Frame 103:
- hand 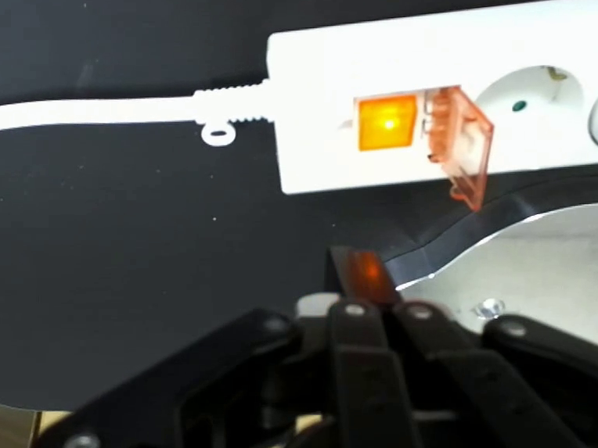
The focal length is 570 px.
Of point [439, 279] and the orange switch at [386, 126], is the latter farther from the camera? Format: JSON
{"result": false}
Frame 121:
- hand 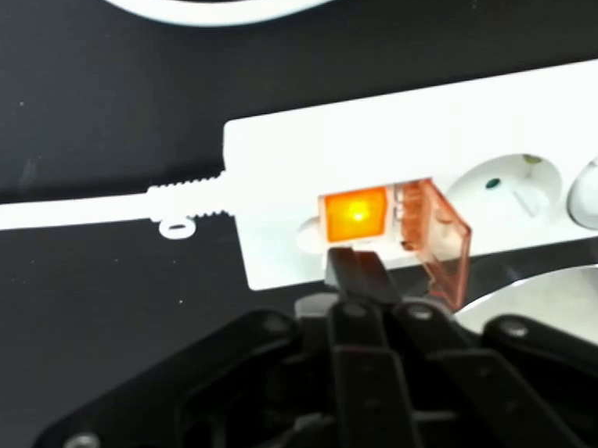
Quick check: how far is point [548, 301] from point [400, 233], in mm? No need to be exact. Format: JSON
{"result_mm": 106}
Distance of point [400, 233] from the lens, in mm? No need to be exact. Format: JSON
{"result_mm": 197}
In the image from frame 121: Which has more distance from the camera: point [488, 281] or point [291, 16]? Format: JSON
{"result": "point [488, 281]"}
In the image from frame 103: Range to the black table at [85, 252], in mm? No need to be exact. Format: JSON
{"result_mm": 284}
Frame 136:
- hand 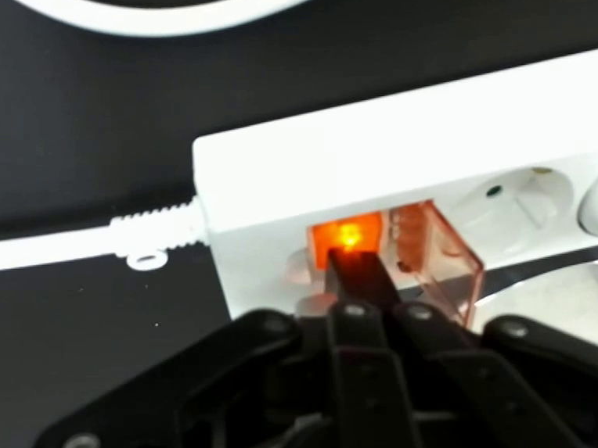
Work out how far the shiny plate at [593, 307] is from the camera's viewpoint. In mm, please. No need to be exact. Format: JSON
{"result_mm": 265}
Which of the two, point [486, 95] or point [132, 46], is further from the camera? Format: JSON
{"result": "point [486, 95]"}
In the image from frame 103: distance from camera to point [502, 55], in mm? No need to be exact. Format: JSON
{"result_mm": 195}
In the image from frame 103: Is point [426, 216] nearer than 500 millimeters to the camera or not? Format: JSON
{"result": true}
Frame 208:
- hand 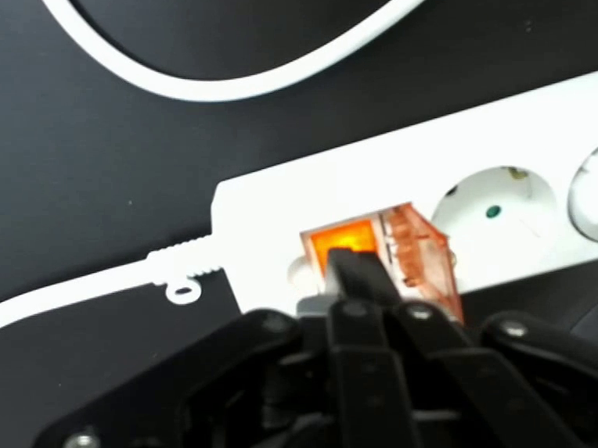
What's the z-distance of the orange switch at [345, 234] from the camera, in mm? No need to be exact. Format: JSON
{"result_mm": 181}
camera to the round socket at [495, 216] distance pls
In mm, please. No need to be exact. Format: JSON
{"result_mm": 193}
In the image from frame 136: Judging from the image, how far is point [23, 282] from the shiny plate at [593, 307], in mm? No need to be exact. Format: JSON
{"result_mm": 238}
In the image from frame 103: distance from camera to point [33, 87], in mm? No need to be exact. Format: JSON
{"result_mm": 222}
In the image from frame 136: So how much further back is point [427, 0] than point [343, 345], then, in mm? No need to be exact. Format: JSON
{"result_mm": 51}
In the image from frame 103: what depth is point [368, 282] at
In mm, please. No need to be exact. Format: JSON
{"result_mm": 148}
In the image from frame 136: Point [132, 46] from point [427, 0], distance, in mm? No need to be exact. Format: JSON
{"result_mm": 82}
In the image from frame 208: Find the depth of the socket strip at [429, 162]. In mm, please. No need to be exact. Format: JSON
{"result_mm": 181}
